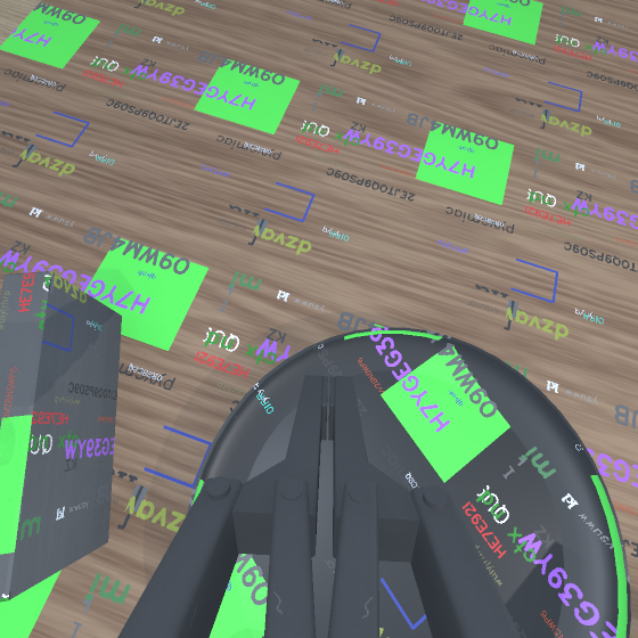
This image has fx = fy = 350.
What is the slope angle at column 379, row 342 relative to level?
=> 30°.
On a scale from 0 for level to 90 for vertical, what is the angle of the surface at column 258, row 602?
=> 0°.
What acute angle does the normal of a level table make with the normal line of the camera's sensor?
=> 18°.
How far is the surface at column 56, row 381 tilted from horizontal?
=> 90°.
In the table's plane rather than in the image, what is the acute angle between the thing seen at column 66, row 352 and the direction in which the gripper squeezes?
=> 82°.
